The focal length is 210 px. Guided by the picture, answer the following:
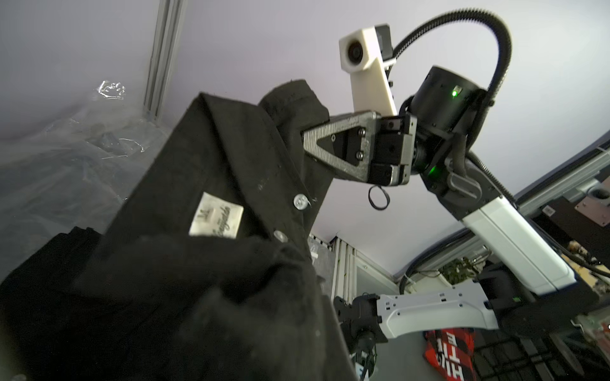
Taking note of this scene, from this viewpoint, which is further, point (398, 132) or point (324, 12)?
point (324, 12)

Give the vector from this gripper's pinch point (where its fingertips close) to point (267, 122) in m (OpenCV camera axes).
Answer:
(-0.027, -0.094, 0.056)

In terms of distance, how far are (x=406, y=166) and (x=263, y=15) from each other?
1.838ft

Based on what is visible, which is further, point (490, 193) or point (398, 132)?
point (490, 193)

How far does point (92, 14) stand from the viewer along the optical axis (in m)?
0.434

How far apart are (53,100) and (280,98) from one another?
600mm

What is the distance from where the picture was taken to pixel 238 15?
0.546 meters

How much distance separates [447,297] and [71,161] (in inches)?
30.93

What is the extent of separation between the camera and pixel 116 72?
0.546 meters

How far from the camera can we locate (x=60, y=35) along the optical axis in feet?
1.338

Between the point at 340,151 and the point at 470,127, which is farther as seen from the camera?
the point at 470,127

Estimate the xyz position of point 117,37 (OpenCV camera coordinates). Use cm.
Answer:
(-44.3, -33.1, 50.1)

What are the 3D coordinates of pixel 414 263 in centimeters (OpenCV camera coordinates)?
(38.9, 25.4, 76.7)

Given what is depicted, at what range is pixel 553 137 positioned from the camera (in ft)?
1.775

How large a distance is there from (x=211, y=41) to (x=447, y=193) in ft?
2.170

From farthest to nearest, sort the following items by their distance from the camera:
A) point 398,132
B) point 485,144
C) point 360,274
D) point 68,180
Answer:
1. point 360,274
2. point 485,144
3. point 68,180
4. point 398,132

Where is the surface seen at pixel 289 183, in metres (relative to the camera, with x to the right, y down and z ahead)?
(-0.011, -0.003, 0.149)

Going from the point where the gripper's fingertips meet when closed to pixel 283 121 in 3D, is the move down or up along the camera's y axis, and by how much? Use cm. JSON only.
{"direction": "up", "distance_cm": 9.7}

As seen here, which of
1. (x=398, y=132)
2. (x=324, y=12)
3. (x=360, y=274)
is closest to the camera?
(x=398, y=132)

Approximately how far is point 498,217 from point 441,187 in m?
0.097

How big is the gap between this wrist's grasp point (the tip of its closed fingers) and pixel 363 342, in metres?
0.423

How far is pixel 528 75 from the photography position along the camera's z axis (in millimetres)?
493

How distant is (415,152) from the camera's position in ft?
0.783

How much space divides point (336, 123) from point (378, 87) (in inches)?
2.33

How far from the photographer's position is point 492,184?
0.844ft

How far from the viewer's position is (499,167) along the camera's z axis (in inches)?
23.55

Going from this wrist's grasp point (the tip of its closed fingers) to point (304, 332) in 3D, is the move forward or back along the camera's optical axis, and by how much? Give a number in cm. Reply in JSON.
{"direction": "back", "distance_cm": 2.6}
